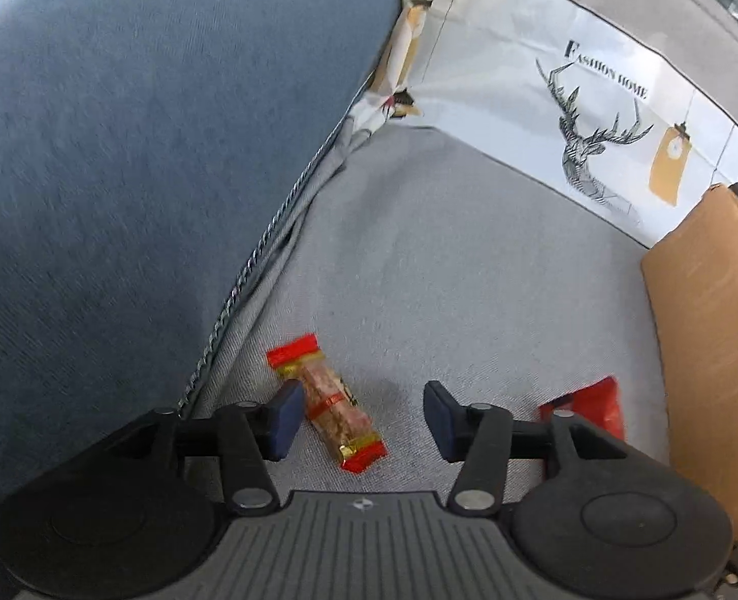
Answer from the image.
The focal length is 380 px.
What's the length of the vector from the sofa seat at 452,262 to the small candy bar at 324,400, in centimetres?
13.8 centimetres
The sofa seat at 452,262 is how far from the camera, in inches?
10.2 inches
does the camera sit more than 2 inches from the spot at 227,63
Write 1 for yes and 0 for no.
1
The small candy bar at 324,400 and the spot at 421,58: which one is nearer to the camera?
the small candy bar at 324,400
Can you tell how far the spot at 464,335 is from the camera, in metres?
0.226 metres
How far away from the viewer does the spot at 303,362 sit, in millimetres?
181 millimetres
